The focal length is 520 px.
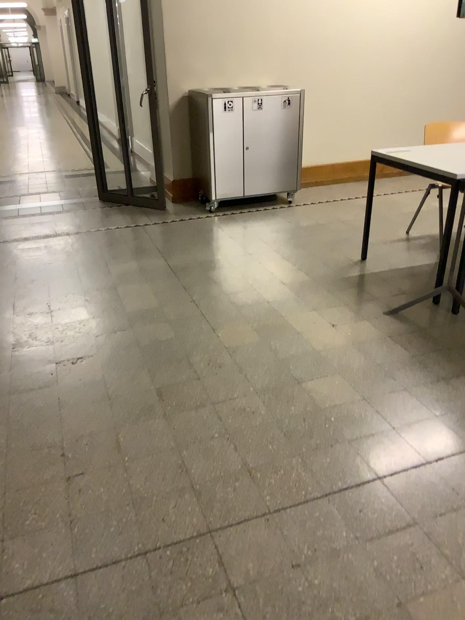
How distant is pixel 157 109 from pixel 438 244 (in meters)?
3.01

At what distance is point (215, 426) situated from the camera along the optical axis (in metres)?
2.03

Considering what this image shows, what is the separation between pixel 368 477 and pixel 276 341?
0.95m

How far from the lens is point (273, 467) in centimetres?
181

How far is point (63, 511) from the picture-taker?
5.48 ft

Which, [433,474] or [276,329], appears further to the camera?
[276,329]

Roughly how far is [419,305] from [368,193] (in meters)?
0.91

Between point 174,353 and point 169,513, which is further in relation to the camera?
point 174,353

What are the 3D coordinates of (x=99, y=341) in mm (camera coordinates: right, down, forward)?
(-677, 196, 2652)

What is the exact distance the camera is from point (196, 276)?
336 cm

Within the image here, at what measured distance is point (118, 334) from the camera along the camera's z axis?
2.71m

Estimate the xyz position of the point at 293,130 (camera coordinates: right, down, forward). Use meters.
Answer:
(0.56, -1.56, 4.70)

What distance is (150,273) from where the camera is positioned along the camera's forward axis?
3.43m

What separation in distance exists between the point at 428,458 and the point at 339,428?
0.33 m

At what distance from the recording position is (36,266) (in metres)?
3.63

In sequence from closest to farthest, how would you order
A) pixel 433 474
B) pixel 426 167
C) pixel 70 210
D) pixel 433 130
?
pixel 433 474, pixel 426 167, pixel 433 130, pixel 70 210

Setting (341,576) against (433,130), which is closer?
(341,576)

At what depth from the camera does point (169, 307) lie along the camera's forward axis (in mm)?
2969

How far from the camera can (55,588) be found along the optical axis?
1.43 meters

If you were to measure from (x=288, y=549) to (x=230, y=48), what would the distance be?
4.59 meters

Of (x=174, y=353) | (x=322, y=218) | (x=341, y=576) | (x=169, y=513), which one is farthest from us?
(x=322, y=218)

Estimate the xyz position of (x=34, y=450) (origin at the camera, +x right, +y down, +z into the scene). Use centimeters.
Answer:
(-74, 55, 193)

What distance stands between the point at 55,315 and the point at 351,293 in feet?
5.64
